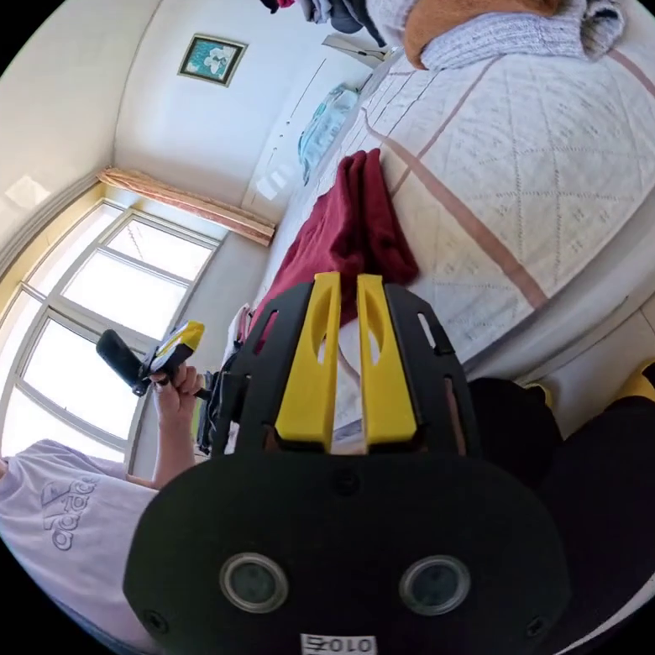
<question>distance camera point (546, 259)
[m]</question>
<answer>0.101 m</answer>
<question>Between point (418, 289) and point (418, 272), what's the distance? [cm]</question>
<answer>1.5 cm</answer>
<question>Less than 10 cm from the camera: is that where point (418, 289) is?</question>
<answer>No</answer>
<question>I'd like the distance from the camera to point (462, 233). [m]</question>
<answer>0.151 m</answer>
